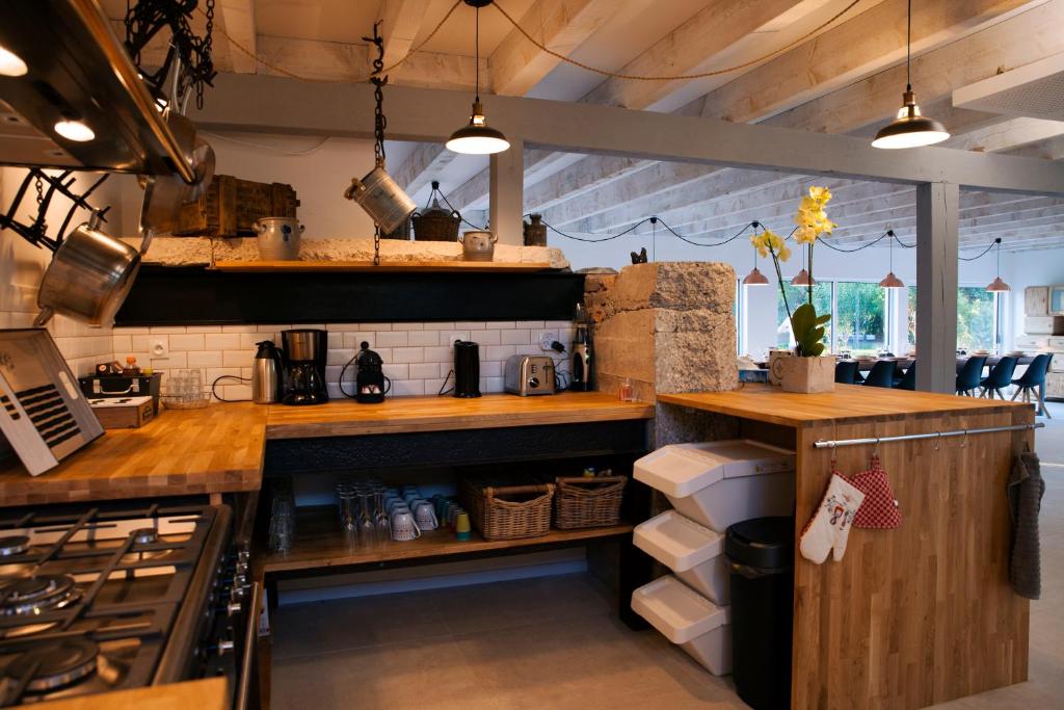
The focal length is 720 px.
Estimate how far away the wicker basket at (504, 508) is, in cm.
289.5
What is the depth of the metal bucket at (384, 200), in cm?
299.8
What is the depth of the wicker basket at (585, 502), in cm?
301.2
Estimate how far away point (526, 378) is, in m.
3.38
